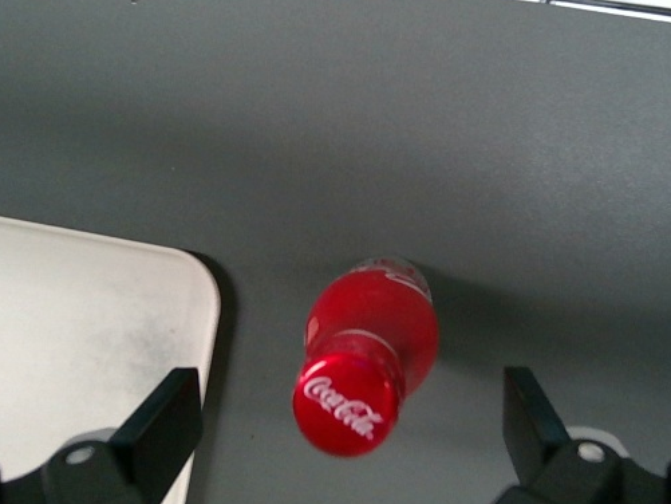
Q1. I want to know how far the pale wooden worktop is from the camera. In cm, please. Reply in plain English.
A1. There isn't a pale wooden worktop in this view.

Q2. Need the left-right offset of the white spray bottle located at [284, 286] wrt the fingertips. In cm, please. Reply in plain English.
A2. No white spray bottle in view, so I can't say.

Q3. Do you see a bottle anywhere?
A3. yes

